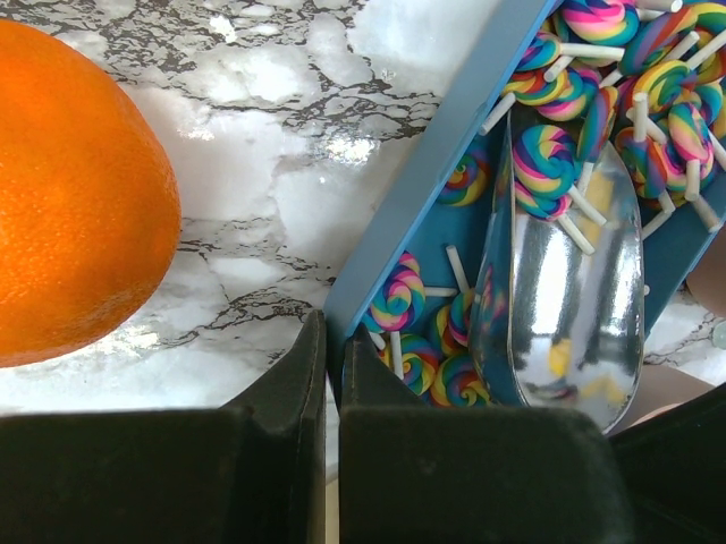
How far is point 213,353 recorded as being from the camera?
6.36 inches

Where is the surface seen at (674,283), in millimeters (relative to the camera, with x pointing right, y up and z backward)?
(121, -2, -173)

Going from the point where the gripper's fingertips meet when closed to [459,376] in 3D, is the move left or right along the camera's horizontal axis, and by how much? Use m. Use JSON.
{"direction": "right", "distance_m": 0.040}

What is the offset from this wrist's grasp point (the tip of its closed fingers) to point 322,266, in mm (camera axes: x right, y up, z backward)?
(-10, 23, -16)

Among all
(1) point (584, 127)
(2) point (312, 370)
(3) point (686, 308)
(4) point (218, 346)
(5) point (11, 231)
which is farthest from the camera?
(3) point (686, 308)

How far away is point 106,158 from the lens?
0.09 metres

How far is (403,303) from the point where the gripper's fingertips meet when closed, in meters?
0.02

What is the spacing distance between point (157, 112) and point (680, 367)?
26.5 cm

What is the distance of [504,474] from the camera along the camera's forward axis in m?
0.03

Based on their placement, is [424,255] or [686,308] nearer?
[424,255]

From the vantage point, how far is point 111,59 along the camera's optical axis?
0.432ft

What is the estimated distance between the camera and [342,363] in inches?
4.15

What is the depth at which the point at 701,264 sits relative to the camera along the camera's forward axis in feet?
0.64

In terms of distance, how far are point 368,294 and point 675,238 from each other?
0.13 meters

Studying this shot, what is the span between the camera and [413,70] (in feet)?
0.51

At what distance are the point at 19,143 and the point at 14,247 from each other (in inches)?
0.72

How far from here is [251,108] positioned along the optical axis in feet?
0.48

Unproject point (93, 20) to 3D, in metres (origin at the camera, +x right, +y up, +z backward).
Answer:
(-0.080, 0.075, -0.128)

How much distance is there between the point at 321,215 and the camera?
16.0cm

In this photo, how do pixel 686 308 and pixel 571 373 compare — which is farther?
pixel 686 308

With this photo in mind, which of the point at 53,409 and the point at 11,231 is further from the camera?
the point at 53,409

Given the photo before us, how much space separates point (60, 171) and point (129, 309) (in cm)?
4.0

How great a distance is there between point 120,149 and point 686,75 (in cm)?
17.2

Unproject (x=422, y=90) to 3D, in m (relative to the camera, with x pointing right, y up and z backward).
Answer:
(0.020, 0.067, -0.158)

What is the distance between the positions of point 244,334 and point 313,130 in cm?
7.7

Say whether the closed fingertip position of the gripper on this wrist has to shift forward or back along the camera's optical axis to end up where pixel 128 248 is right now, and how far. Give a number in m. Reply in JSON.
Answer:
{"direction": "back", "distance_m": 0.055}

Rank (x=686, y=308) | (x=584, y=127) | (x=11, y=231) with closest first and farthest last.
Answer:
(x=11, y=231) → (x=584, y=127) → (x=686, y=308)
